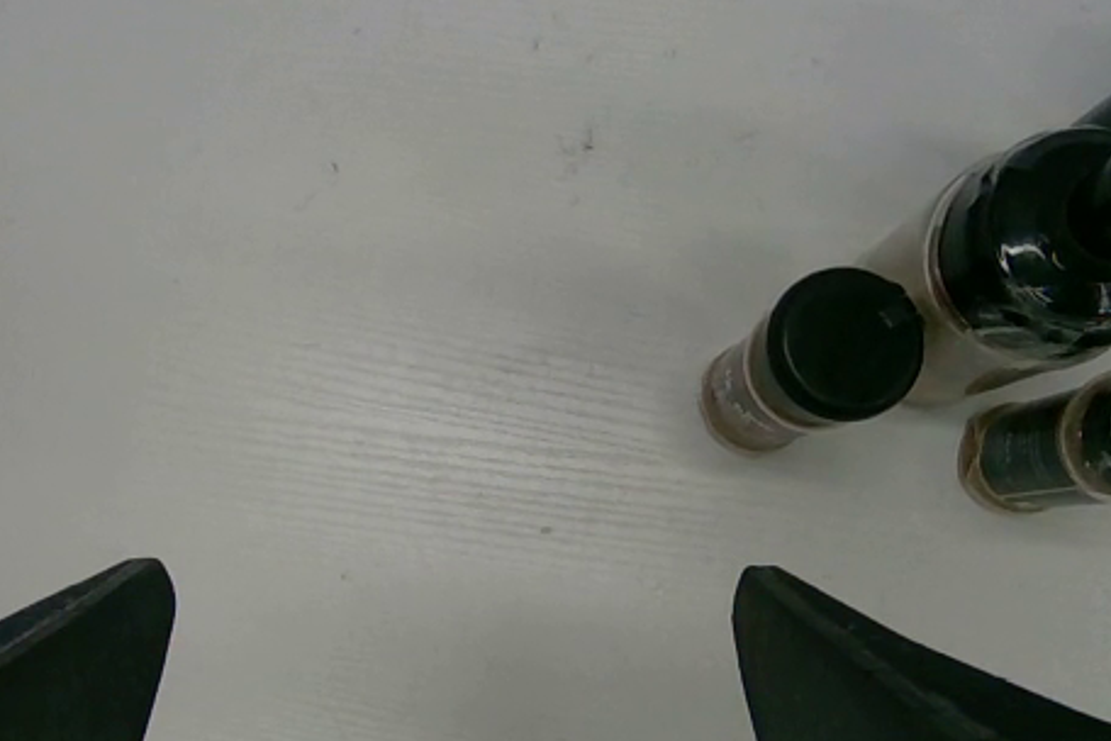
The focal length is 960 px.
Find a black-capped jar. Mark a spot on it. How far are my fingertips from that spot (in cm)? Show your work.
Where the fingertips would meet: pixel (451, 583), depth: about 14.9 cm
Black-capped jar: pixel (834, 354), depth: about 24.3 cm
Forward = object depth - fingertip depth = 24.3 - 14.9 = 9.4 cm
Right of the fingertips: about 9.5 cm
Down from the fingertips: about -4.8 cm
Total distance = sqrt(forward^2 + right^2 + down^2) = sqrt(9.4^2 + 9.5^2 + (-4.8)^2) = 14.2 cm
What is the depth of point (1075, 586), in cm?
33.8
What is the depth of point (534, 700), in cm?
34.1
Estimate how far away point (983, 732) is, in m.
0.08
